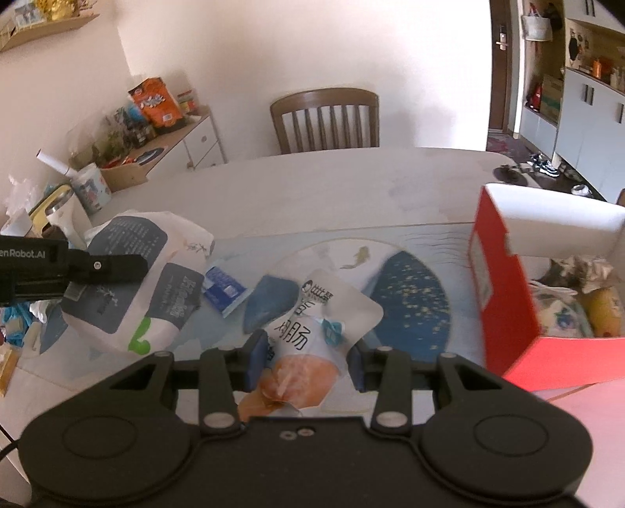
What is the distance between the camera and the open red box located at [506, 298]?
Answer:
8.9 in
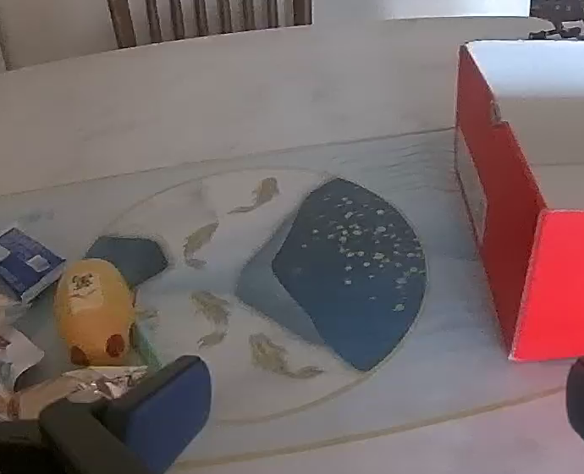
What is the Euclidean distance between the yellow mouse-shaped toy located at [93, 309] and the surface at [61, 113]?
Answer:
14.6 in
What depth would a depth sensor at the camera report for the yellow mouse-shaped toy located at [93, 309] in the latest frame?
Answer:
13.5 in
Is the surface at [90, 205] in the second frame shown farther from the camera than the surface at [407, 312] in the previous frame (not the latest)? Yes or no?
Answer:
yes
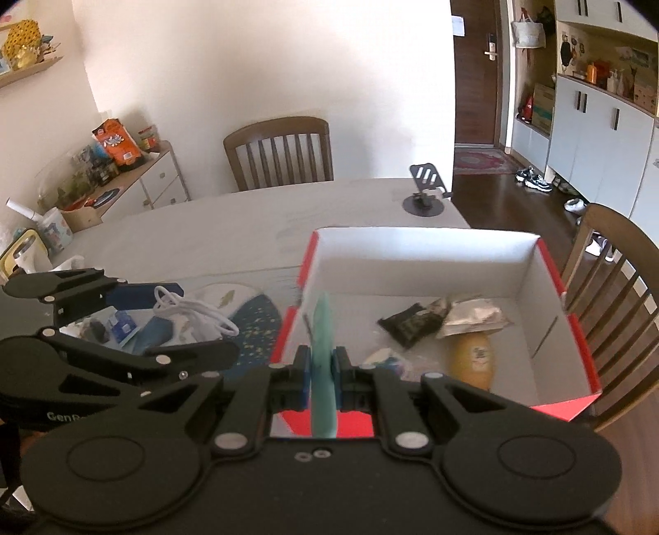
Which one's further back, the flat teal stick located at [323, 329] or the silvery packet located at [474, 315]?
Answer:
the silvery packet
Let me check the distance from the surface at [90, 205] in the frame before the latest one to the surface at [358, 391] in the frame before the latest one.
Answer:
11.2 in
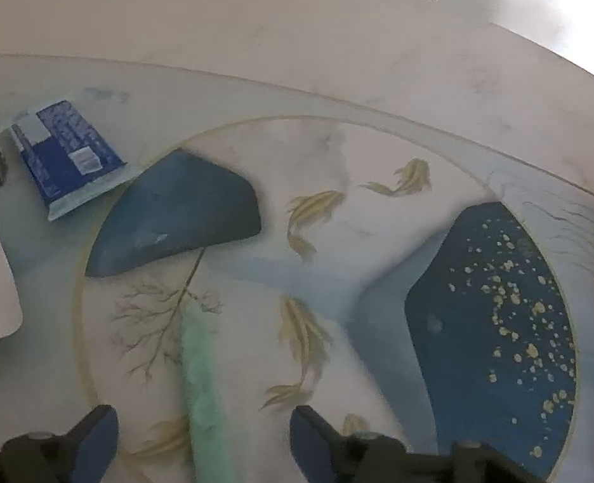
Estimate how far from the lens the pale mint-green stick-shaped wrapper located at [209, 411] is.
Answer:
6.2 in
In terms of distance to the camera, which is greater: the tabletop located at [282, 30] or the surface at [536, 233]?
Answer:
the tabletop located at [282, 30]
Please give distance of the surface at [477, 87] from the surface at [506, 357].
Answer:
9.9 in
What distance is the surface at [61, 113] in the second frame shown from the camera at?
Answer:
25.3 in
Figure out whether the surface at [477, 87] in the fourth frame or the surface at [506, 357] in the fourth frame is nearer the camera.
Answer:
the surface at [506, 357] in the fourth frame
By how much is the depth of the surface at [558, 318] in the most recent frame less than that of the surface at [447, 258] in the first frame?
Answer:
5.6 in
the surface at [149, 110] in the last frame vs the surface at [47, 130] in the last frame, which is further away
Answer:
the surface at [149, 110] in the last frame
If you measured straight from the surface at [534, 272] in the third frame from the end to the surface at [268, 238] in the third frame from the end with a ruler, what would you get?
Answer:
8.2 in
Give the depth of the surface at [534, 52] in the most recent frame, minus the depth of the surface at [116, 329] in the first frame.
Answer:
13.3 in
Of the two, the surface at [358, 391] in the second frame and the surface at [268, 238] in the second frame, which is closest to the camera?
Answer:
the surface at [358, 391] in the second frame
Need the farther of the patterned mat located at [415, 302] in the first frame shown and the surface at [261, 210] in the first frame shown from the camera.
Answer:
the surface at [261, 210] in the first frame shown
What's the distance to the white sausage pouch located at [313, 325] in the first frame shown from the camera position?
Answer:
5.2 in
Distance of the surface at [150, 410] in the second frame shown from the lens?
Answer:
4.1 in
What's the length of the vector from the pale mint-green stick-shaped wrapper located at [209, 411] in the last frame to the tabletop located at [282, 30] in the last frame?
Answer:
12.3 in
